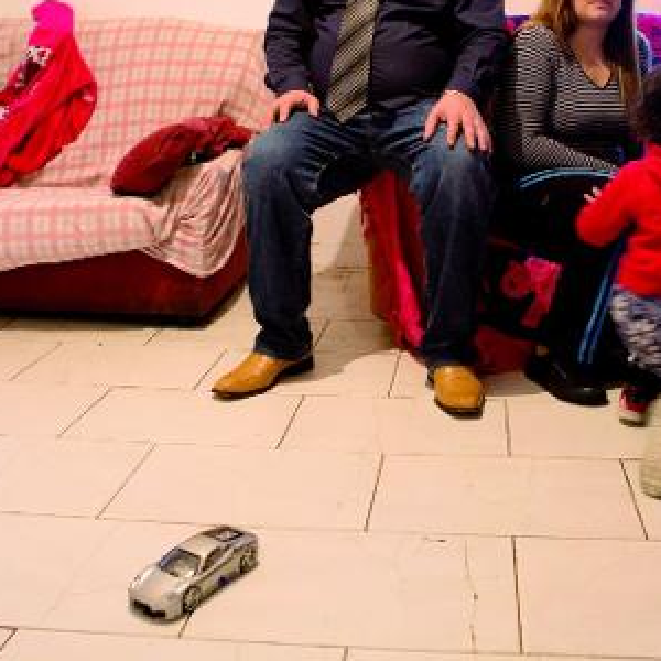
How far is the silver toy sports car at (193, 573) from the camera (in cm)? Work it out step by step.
Edge pixels: (137, 610), (249, 531)
Real size ≈ 19.1 cm
Size in the image = √((249 - 137)² + (610 - 531)²) = 137 px
Focal length ≈ 920 px
Distance from the camera = focal length · real size / size in the image = 920 · 19.1 / 137 = 128.3 cm
